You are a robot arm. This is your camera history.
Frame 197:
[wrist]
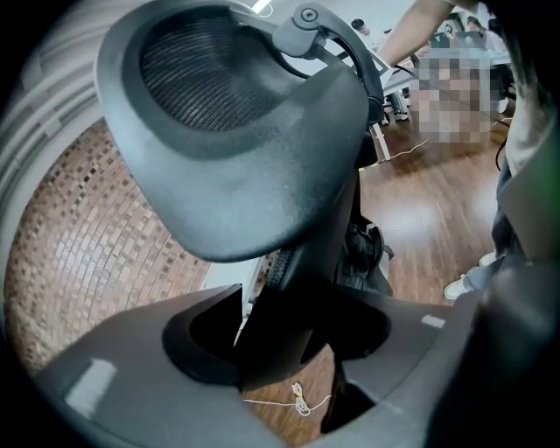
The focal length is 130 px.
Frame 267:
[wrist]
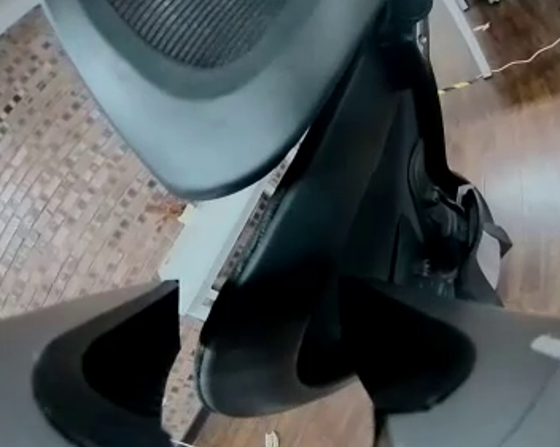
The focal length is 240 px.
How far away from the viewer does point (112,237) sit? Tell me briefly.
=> About 110.4 centimeters.
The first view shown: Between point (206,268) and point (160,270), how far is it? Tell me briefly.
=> I get 34.2 centimeters.
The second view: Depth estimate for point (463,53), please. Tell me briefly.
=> That's 95.5 centimeters.
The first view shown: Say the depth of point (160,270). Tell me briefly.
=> Approximately 68.6 centimeters.
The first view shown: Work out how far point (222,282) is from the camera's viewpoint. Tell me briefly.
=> It's roughly 69.6 centimeters from the lens.
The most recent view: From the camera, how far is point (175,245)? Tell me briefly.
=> About 127.0 centimeters from the camera.
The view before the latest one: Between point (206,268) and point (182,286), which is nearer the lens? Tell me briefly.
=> Going with point (182,286).
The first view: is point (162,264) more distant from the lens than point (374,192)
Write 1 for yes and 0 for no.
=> 0
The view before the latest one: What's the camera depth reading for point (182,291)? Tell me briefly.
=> It's roughly 76.0 centimeters from the lens.
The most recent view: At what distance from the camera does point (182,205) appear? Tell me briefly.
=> Depth: 130.8 centimeters.
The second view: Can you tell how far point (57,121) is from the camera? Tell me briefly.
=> 86.9 centimeters, roughly.
